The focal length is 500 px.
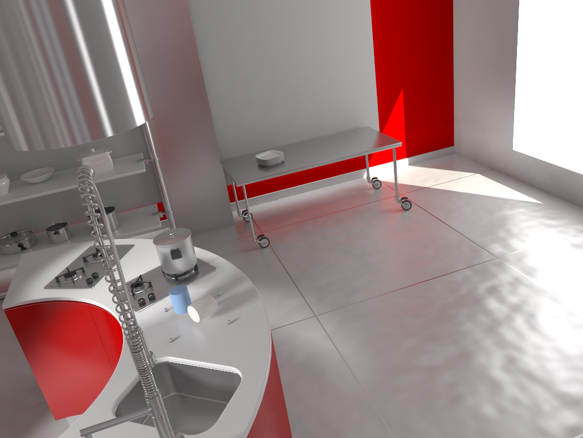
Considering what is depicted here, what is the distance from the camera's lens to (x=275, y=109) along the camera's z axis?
16.0 ft

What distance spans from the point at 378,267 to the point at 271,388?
2284 mm

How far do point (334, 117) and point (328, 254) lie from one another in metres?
1.54

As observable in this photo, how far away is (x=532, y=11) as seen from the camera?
4.54m

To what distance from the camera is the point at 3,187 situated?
3979mm

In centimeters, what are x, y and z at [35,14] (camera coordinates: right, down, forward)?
(-94, -75, 186)

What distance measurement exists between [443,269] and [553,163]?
1.69 meters

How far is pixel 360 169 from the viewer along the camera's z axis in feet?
18.8

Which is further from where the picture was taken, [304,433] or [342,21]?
[342,21]

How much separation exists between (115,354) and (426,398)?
1656 millimetres

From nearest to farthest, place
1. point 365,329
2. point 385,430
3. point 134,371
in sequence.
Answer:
point 134,371
point 385,430
point 365,329

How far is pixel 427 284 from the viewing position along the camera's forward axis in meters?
3.69

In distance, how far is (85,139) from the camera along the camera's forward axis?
2.07 metres

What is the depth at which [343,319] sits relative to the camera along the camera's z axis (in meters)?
3.46

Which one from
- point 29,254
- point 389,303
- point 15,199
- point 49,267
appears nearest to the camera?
point 49,267

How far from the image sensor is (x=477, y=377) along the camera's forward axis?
2.81m

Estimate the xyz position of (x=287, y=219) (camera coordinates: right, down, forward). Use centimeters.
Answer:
(-4, 0, 505)

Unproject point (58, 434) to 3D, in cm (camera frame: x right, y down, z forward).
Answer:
(-133, 123, 288)

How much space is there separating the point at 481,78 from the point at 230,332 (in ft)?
14.1

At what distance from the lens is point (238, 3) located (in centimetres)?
442

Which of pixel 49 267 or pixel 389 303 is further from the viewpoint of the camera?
pixel 389 303

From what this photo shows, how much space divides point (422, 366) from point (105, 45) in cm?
236

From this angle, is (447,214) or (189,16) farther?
(447,214)
